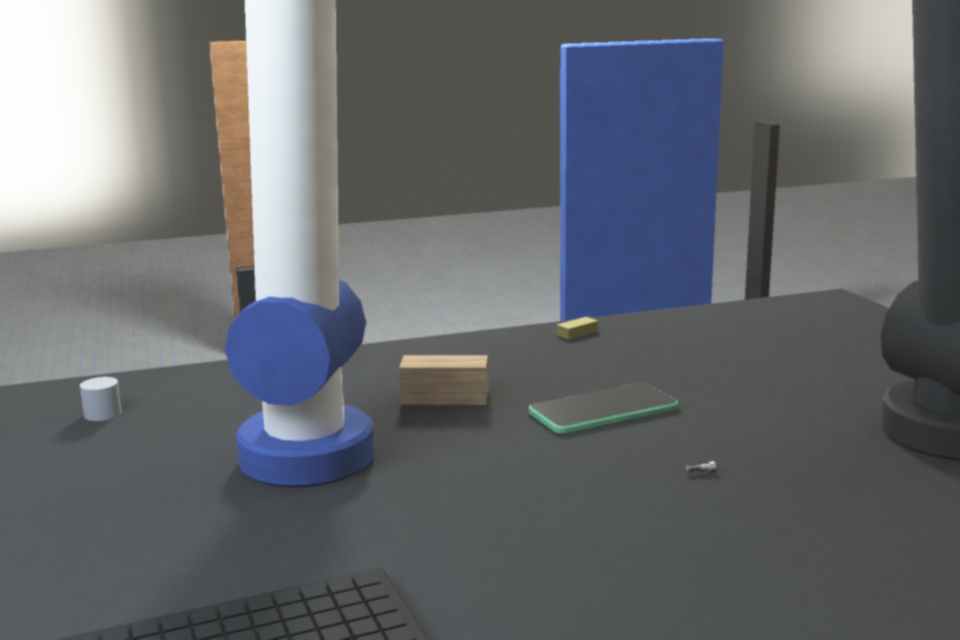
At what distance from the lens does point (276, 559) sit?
2.705 feet

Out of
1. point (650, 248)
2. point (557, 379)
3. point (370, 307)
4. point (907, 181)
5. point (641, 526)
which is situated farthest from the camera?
point (907, 181)

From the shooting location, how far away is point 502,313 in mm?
4021

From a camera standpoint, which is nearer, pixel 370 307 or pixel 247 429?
pixel 247 429

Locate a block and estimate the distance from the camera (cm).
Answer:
(444, 379), 111.7 cm

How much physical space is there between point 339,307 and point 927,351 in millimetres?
533

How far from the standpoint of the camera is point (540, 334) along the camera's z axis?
1345 millimetres

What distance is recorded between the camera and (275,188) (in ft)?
2.913

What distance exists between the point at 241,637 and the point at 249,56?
0.456 metres

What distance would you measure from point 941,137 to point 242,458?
26.14 inches

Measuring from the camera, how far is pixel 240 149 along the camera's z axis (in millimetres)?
3386

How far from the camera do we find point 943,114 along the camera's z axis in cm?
89.1

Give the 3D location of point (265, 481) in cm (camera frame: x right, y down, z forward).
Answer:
(-18.9, 14.2, 94.5)

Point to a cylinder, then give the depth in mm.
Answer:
[100, 398], 1094 mm

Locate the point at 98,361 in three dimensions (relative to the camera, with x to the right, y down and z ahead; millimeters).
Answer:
(-1275, 139, 3585)

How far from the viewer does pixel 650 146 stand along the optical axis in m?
2.455

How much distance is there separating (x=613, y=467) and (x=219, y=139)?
2.659 m

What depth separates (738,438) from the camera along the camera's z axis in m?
1.026
